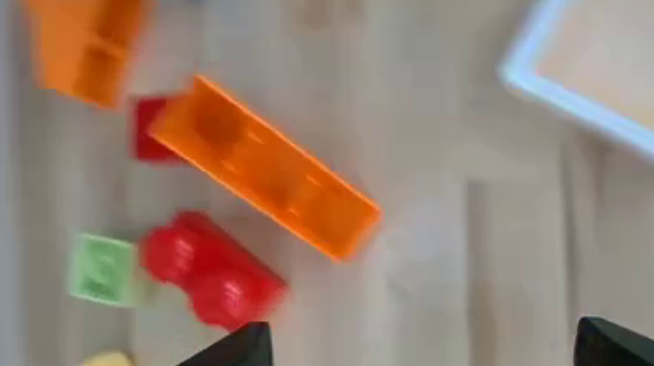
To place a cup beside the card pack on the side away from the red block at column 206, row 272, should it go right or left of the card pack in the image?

Right.

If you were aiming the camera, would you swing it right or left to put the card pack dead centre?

Right.

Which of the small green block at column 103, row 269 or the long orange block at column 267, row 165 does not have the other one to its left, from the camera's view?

The small green block.

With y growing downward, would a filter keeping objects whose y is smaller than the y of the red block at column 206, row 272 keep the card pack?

Yes.

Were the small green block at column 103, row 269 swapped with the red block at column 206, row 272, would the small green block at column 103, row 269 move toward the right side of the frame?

Yes.

